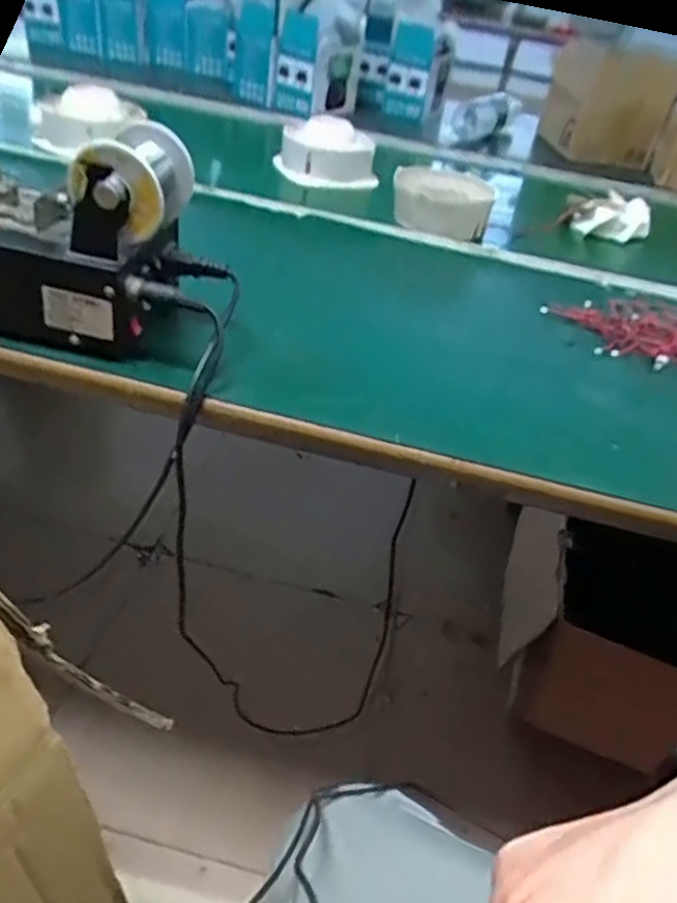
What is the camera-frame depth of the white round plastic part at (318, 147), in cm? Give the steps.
Edge pixels: (273, 156), (373, 156)
Actual span parallel to the image plane ≈ 13.7 cm
Span in pixels = 373 - 273 = 100 px
Focal length ≈ 670 px
Depth = focal length × actual span / span in pixels = 670 × 13.7 / 100 = 91.8 cm
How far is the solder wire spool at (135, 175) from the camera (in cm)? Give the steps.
Edge pixels: (77, 149), (180, 214)
Actual span parallel to the image plane ≈ 8.3 cm
Span in pixels = √((180 - 77)² + (214 - 149)²) = 122 px
Depth = focal length × actual span / span in pixels = 670 × 8.3 / 122 = 45.6 cm
